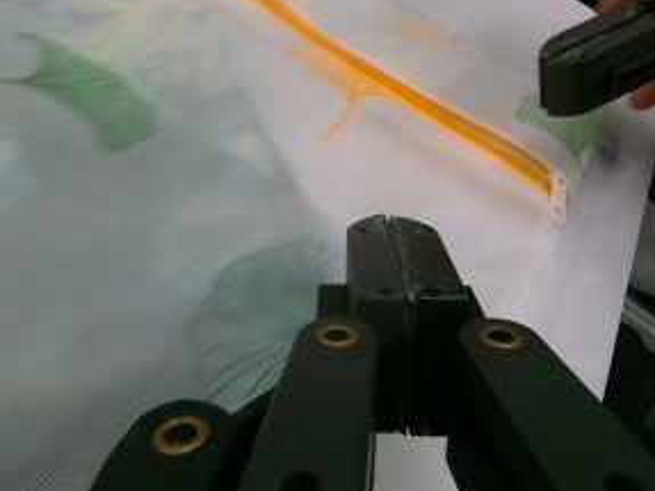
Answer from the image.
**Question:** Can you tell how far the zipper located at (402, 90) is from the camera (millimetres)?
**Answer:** The zipper located at (402, 90) sits about 216 mm away.

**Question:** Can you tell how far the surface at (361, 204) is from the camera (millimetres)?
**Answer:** The surface at (361, 204) sits about 171 mm away.

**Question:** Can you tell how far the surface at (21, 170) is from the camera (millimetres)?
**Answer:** The surface at (21, 170) sits about 123 mm away.

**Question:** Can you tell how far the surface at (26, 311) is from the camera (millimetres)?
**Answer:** The surface at (26, 311) sits about 105 mm away.

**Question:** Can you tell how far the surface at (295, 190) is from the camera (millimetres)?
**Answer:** The surface at (295, 190) sits about 164 mm away.

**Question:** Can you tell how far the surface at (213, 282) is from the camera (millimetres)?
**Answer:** The surface at (213, 282) sits about 133 mm away.

